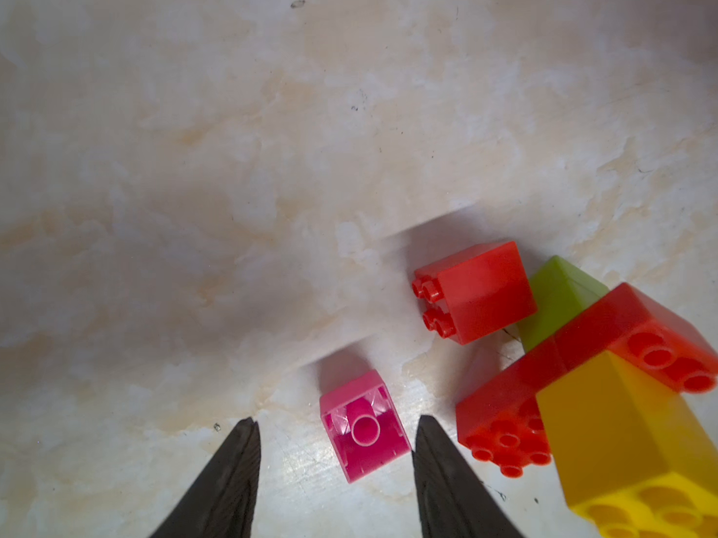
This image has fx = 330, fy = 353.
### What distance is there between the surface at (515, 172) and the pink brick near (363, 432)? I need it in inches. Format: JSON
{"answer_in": 5.9}

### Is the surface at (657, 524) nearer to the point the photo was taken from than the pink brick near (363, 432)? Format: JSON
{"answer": true}

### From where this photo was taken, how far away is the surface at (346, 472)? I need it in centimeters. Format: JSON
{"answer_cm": 15.0}

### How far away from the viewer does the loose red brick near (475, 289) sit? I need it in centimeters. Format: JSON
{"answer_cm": 15.0}

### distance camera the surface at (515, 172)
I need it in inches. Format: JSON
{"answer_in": 7.3}

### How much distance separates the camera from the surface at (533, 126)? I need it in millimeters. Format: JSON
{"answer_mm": 188}

